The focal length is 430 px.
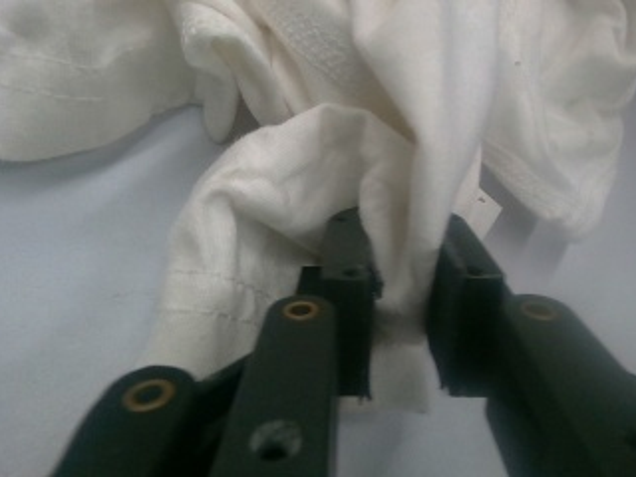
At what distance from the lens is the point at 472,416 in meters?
0.10

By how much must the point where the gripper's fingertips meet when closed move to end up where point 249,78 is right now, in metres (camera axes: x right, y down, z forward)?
(-0.035, -0.043, 0.001)

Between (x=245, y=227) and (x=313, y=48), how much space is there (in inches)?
1.80

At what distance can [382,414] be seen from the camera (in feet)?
0.32

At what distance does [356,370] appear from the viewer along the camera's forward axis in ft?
0.26

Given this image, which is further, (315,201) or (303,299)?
(315,201)

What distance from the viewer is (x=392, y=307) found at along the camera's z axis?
3.65 inches

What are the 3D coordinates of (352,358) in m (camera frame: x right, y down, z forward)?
(0.006, 0.022, 0.078)

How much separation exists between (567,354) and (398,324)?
1.57 inches

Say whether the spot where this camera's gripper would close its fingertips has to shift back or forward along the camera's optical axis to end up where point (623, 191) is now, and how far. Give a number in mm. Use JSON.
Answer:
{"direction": "forward", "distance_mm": 60}

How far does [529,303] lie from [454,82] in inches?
1.83

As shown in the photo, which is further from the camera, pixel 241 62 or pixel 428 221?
pixel 241 62

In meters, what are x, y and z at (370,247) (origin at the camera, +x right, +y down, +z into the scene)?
(0.011, 0.002, 0.091)

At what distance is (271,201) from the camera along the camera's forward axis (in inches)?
3.83

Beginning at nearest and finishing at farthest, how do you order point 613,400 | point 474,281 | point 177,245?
1. point 613,400
2. point 474,281
3. point 177,245

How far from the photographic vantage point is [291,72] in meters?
0.11

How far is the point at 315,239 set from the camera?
10.4 centimetres

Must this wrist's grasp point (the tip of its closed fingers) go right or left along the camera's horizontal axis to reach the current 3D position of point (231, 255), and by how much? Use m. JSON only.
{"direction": "left", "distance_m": 0.036}

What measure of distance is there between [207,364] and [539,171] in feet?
0.37

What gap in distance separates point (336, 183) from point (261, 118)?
0.112ft

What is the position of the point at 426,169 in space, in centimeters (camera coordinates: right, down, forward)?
(2.2, -1.4, 8.5)

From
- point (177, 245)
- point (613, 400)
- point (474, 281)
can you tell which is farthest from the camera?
point (177, 245)

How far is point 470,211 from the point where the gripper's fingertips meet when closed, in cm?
2.9

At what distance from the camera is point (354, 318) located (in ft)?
0.25

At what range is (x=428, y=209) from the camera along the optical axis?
0.09 metres

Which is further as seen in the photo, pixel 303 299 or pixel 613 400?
pixel 303 299
